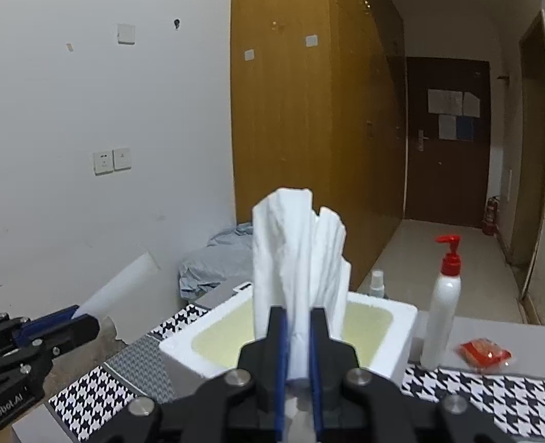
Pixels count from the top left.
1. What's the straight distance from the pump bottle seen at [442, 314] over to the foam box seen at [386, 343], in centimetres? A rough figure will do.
Around 18 cm, point to point.
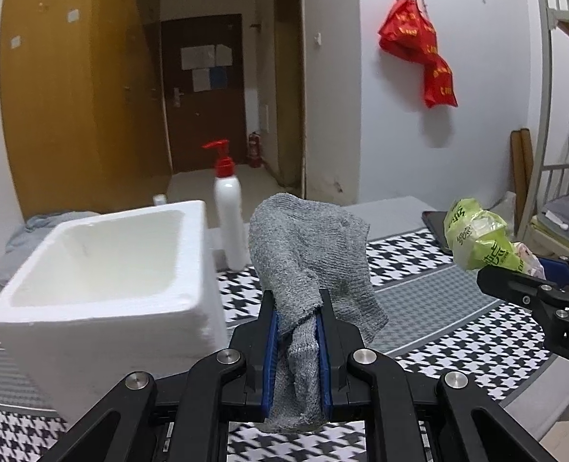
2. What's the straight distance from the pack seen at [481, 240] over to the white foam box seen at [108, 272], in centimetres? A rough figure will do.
Around 35 cm, point to point.
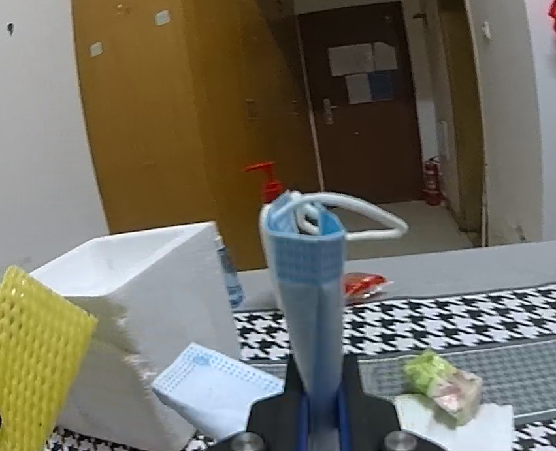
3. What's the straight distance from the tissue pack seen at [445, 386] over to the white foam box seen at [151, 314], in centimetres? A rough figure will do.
Around 24 cm, point to point.
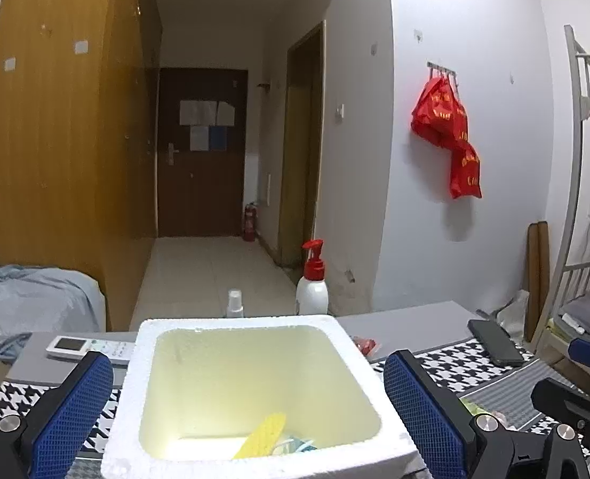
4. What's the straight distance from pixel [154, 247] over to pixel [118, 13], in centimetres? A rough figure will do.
Around 268 cm, point to point.
